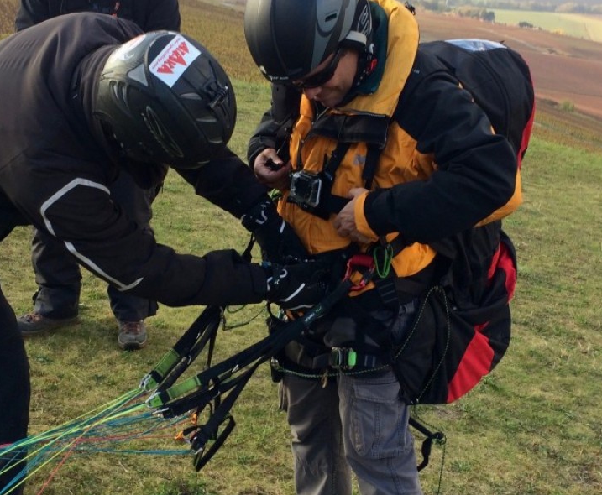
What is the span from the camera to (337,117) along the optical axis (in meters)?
2.84

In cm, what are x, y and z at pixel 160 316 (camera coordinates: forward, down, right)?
(617, 55, -111)

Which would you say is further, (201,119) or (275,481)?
(275,481)

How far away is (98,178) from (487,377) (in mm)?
4111

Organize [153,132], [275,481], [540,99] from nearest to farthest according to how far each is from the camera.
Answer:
[153,132] → [275,481] → [540,99]

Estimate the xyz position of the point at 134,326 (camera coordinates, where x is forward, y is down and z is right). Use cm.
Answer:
(545, 56, -117)

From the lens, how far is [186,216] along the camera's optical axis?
8433 millimetres

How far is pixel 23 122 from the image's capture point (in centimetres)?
252

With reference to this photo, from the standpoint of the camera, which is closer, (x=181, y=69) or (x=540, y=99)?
(x=181, y=69)

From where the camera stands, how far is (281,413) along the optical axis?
16.4 feet

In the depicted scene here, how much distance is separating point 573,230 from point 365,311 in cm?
794

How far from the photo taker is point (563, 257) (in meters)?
9.13

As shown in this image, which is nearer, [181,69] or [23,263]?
[181,69]

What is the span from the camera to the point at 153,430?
4599mm

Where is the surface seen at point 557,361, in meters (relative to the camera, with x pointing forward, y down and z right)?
(6.43, 0.90, 2.01)

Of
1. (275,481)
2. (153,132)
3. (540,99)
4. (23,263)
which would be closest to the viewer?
(153,132)

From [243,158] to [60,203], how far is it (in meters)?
8.89

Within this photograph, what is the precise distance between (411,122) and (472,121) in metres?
0.20

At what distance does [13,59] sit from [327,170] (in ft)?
3.96

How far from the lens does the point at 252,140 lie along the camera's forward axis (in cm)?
346

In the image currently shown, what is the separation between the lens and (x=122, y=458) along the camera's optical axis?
428cm

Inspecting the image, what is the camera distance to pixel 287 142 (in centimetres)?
338

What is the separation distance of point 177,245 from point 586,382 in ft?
12.5
